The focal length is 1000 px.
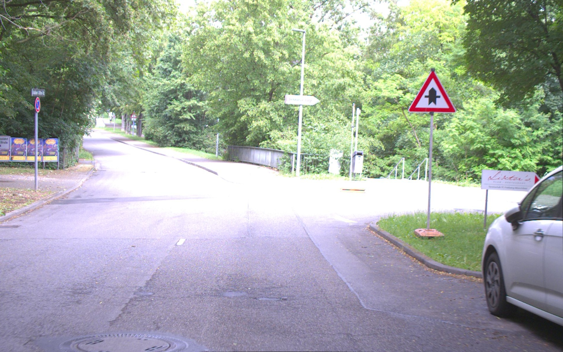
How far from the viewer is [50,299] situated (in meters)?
9.88

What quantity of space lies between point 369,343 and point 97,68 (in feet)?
121

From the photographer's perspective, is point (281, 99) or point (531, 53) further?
point (281, 99)

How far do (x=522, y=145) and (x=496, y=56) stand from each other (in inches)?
999

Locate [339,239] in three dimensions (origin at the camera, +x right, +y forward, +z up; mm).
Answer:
(1051, 17656, -1172)

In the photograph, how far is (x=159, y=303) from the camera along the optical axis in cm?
975

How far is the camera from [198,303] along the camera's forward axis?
9.85 metres

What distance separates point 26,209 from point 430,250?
399 inches

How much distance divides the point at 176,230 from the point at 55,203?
7667 mm

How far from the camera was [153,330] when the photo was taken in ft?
27.4

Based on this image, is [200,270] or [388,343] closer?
[388,343]

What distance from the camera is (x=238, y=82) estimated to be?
204 feet

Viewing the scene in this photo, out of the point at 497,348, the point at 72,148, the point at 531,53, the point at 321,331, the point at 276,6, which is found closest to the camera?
the point at 497,348

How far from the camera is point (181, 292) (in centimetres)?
1048

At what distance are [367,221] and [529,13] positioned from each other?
234 inches

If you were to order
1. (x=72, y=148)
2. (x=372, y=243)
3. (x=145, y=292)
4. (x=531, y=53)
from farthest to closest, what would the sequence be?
1. (x=72, y=148)
2. (x=531, y=53)
3. (x=372, y=243)
4. (x=145, y=292)

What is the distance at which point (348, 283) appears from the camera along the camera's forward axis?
1166cm

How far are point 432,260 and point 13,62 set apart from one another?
18.7 m

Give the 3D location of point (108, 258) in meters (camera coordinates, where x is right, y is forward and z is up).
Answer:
(-2.34, 13.75, -1.17)

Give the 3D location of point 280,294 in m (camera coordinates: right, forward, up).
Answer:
(0.01, 10.52, -1.27)

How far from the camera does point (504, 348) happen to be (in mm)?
7930

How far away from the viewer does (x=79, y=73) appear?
43358 mm

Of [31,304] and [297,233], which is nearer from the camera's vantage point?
[31,304]
